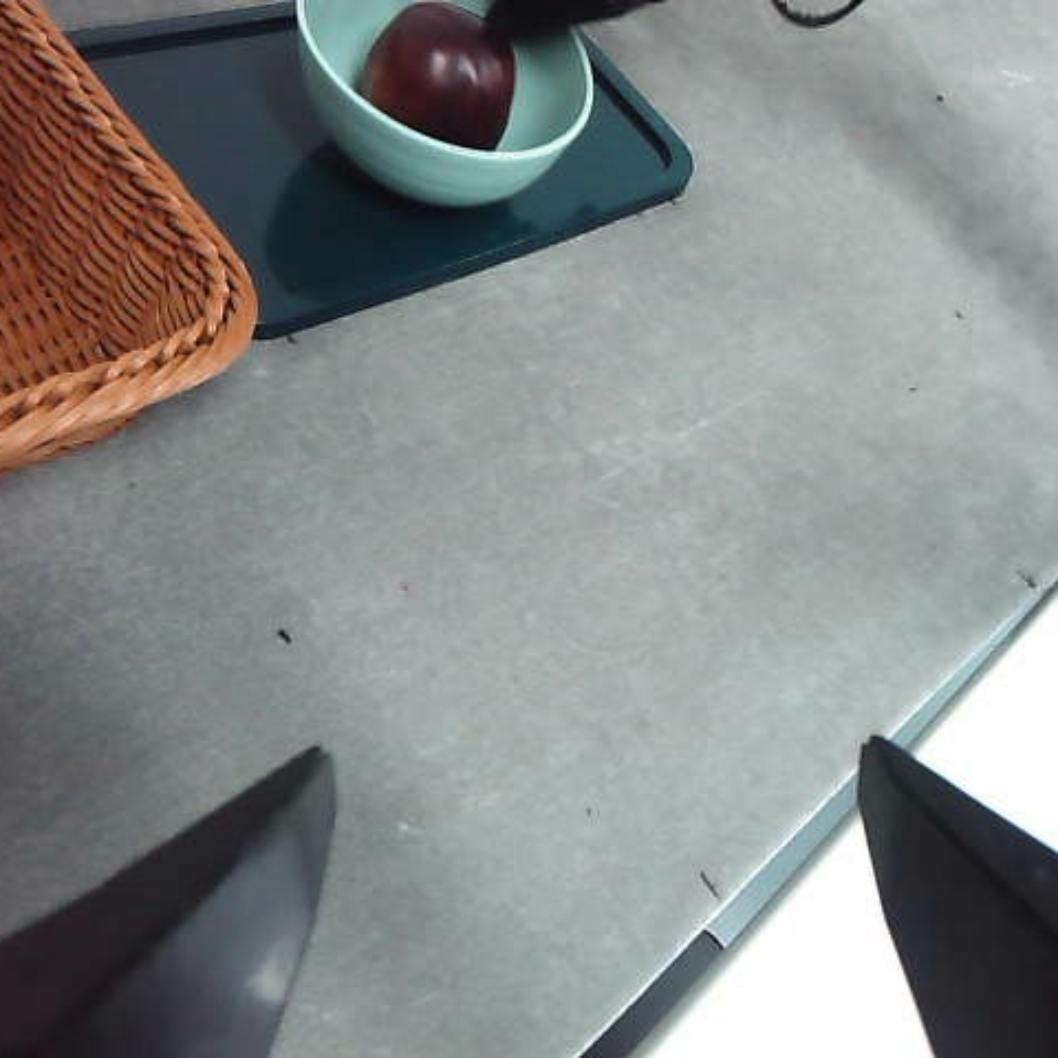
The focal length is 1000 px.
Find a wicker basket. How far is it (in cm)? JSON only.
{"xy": [71, 296], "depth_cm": 33.9}
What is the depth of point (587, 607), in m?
0.365
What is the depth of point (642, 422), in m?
0.420
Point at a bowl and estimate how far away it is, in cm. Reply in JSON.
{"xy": [430, 170], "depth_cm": 38.8}
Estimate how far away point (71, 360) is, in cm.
33.3
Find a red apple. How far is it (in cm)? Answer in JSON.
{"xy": [439, 71], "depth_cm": 39.1}
